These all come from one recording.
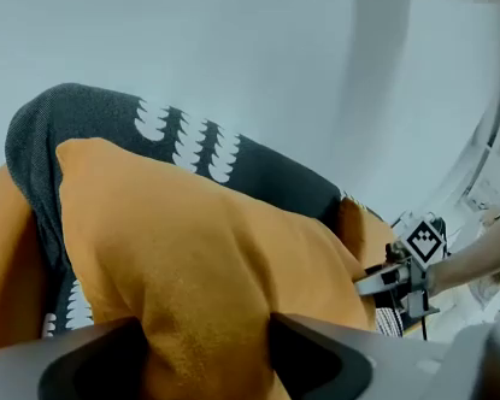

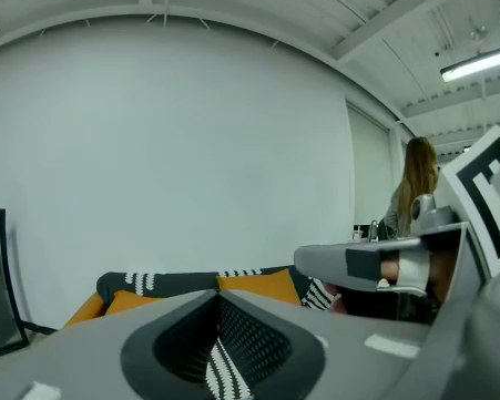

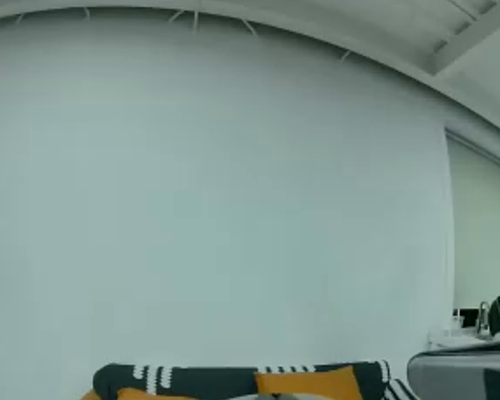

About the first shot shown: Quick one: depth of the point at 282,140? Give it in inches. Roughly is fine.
17
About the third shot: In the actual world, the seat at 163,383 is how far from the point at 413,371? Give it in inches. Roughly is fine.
51
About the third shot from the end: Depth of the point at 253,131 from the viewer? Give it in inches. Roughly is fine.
15
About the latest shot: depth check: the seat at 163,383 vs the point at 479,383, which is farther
seat at 163,383
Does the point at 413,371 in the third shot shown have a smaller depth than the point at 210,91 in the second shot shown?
Yes
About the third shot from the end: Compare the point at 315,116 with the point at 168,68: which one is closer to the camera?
point at 168,68
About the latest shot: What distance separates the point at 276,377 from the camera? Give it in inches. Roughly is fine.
41
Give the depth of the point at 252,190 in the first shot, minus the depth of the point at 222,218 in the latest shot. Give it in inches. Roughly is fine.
-40
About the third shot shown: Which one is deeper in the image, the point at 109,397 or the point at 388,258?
point at 388,258
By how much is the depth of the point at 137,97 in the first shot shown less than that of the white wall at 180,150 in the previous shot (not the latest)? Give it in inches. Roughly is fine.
31
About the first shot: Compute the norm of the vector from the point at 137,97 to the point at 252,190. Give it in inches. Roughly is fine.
11
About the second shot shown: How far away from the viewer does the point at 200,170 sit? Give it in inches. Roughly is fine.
42
